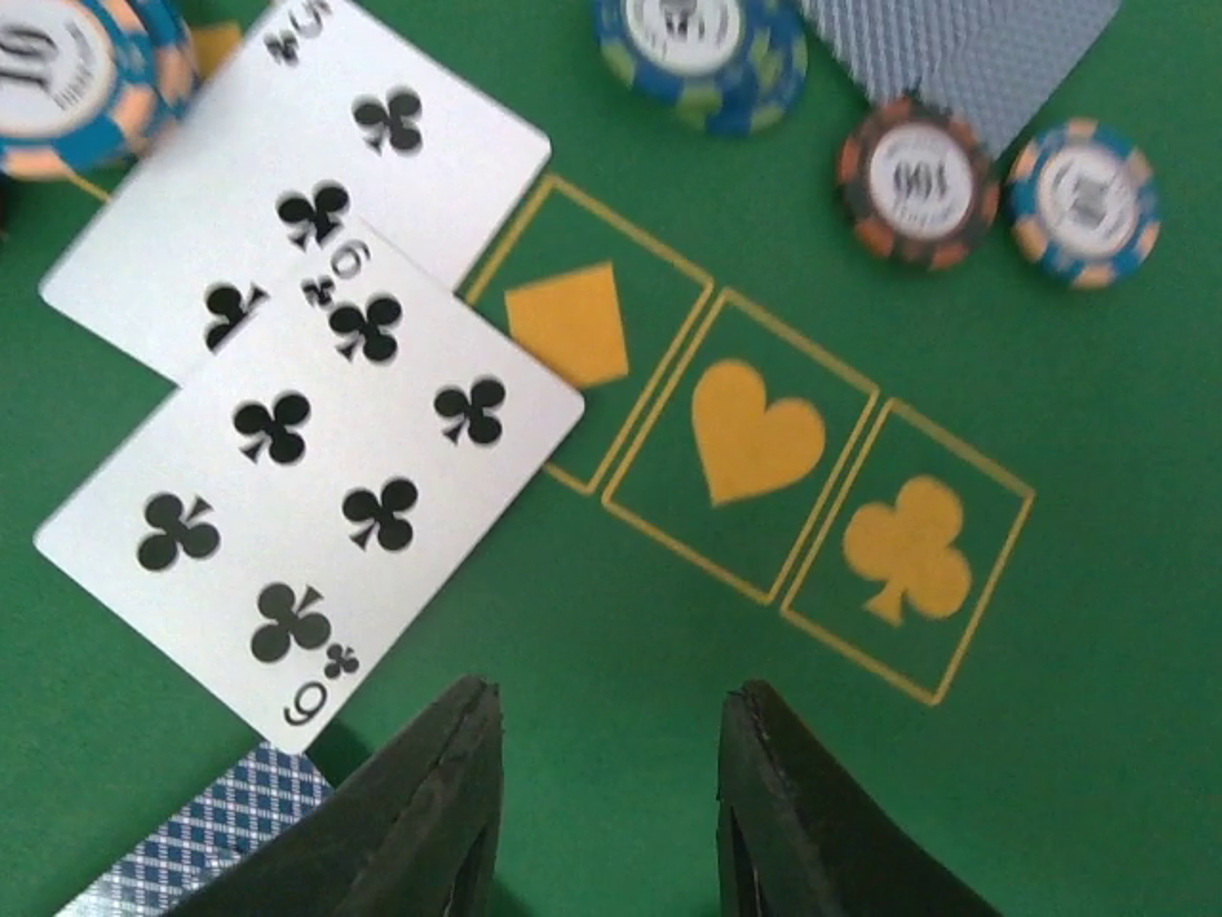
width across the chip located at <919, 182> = 0.04 meters.
